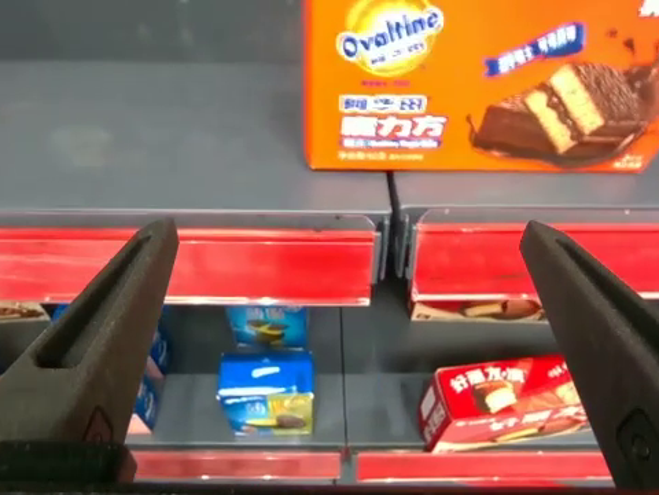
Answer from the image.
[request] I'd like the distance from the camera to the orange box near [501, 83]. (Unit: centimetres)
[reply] Somewhere near 20 centimetres.
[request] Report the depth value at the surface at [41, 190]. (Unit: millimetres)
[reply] Approximately 226 millimetres.
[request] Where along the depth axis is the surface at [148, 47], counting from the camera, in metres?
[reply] Somewhere near 0.31 metres.
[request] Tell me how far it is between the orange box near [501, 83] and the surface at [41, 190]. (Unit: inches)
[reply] Around 9 inches, point to point.
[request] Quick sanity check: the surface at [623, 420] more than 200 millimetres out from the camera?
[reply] No.
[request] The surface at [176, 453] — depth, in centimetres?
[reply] It's about 52 centimetres away.
